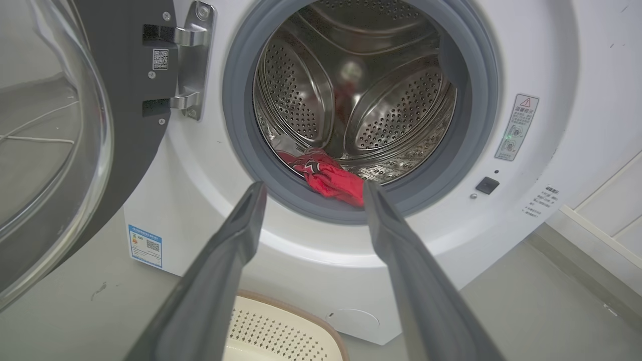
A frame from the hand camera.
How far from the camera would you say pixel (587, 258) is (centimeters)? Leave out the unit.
130.1
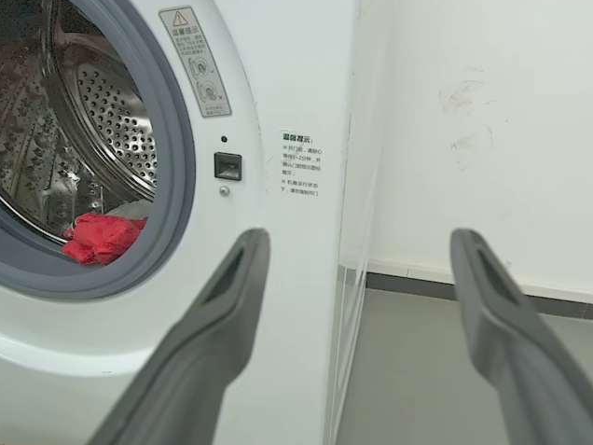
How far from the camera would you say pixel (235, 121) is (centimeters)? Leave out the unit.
36.5
